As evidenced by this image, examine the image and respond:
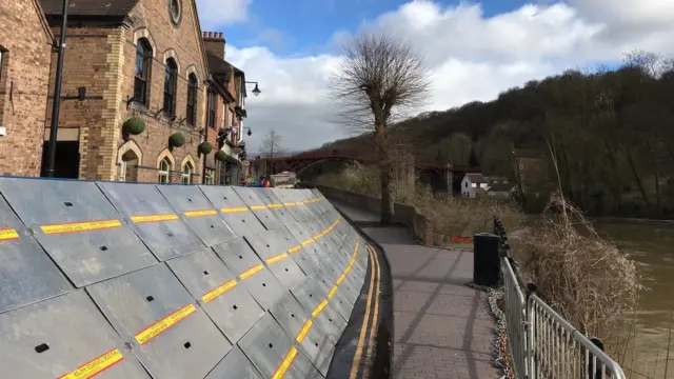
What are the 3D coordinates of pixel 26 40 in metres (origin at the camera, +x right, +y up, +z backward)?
(-8.27, 3.97, -10.89)

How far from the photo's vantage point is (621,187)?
5053 centimetres

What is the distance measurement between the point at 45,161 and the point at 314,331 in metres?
12.4

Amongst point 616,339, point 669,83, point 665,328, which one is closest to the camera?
point 616,339

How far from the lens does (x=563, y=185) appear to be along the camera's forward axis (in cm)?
5547

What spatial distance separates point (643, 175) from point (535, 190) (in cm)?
1200

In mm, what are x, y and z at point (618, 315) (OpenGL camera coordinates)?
(5035, -2250, -7301)

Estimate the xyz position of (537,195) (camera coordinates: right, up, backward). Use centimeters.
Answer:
(2637, -76, -5369)

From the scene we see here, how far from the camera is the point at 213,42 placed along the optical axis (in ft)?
97.5

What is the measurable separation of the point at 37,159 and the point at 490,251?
490 inches

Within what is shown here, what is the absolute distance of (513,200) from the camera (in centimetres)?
2805

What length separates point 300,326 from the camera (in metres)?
5.67

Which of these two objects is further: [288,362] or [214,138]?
[214,138]

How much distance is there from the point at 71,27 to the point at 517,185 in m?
53.9

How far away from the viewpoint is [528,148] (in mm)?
71562

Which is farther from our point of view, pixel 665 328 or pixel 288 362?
pixel 665 328

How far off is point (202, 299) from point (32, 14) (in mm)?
11187

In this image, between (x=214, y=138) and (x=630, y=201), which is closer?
(x=214, y=138)

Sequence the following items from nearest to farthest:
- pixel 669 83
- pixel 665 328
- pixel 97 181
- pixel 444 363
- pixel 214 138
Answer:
pixel 97 181
pixel 444 363
pixel 665 328
pixel 214 138
pixel 669 83

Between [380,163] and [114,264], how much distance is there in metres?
22.0

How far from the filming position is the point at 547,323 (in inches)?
138

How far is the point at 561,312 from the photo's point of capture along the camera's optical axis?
24.3 feet

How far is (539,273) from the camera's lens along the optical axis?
860cm
